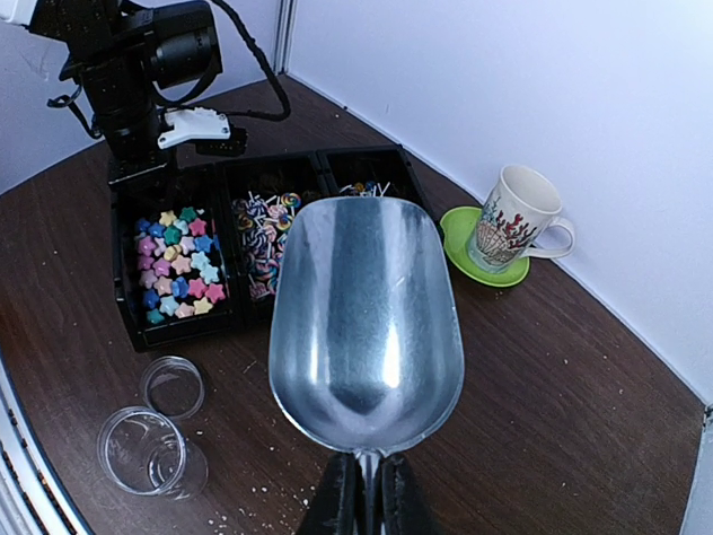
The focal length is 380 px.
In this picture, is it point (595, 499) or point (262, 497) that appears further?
point (595, 499)

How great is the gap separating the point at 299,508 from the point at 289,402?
0.907ft

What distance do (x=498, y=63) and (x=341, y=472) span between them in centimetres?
59.6

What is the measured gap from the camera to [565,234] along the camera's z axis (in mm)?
564

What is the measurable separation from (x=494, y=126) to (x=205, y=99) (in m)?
0.541

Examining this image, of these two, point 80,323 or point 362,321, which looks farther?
point 80,323

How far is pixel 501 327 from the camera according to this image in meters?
0.478

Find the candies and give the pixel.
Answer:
(212, 250)

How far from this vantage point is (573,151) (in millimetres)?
492

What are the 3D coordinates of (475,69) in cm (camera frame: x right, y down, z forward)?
(18.8, -31.4, 53.1)

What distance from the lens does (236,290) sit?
0.362 metres

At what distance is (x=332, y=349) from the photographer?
12.5 cm

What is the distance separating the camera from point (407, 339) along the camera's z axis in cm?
12.7

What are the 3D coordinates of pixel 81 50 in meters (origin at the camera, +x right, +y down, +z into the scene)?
(-0.208, -0.163, 0.204)

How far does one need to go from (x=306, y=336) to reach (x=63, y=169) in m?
0.615

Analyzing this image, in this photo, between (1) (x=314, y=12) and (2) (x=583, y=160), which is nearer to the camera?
(2) (x=583, y=160)

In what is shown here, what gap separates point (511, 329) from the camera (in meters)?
0.480

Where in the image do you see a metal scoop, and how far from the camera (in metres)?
(368, 313), 0.132 metres

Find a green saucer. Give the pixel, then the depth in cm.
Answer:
(458, 229), 56.4 cm

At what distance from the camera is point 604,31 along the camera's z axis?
1.204 ft

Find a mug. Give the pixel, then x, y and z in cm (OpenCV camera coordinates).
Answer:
[521, 216], at (20.0, -6.2, 43.1)
